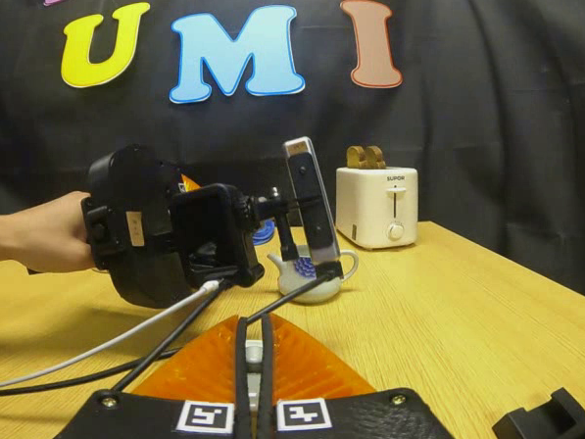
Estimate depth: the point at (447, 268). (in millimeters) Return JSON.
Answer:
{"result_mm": 428}
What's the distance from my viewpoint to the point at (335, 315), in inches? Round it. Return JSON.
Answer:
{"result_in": 13}
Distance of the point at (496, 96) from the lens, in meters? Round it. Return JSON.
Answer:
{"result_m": 0.59}
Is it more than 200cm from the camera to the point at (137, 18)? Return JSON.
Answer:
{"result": false}
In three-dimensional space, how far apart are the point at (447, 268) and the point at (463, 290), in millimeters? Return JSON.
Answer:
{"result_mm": 84}
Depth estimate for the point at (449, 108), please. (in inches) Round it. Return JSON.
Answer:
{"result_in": 26}
